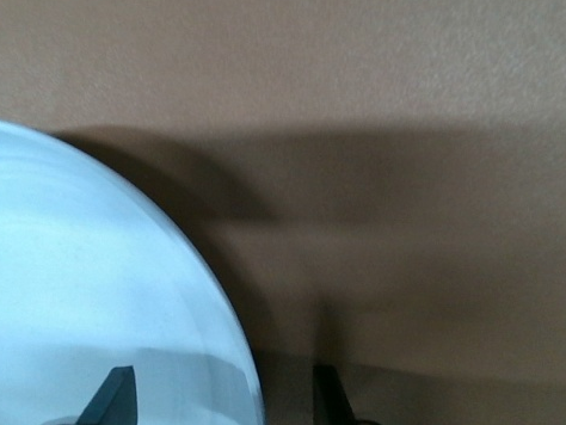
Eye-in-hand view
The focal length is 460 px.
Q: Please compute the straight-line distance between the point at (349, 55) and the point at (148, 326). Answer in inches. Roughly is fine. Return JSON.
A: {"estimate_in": 5}
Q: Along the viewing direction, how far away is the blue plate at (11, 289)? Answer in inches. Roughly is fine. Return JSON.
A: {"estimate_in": 7}
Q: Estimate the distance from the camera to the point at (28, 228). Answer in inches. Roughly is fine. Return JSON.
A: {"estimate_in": 7}
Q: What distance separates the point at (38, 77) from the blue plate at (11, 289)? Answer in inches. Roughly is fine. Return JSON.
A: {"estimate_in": 3}
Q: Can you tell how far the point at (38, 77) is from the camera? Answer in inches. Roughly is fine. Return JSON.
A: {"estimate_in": 7}
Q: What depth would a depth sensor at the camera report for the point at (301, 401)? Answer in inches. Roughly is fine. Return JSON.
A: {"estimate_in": 7}
